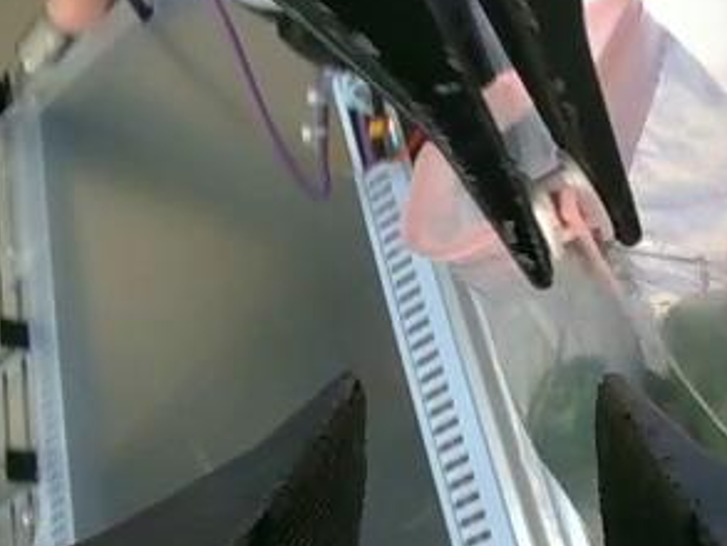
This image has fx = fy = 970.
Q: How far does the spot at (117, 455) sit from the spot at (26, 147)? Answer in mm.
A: 368 mm
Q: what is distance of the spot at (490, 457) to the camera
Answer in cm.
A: 53.0 cm
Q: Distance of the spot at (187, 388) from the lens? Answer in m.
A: 0.728 m
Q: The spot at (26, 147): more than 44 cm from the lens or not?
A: yes
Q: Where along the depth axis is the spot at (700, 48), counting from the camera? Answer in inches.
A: 19.8 in
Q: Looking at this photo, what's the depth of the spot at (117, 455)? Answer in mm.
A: 764 mm
